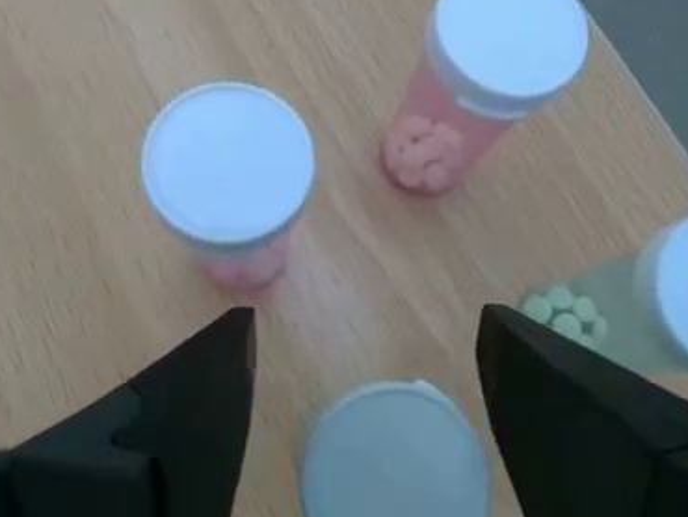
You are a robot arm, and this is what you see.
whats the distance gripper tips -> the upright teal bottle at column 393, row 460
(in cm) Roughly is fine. 3 centimetres.
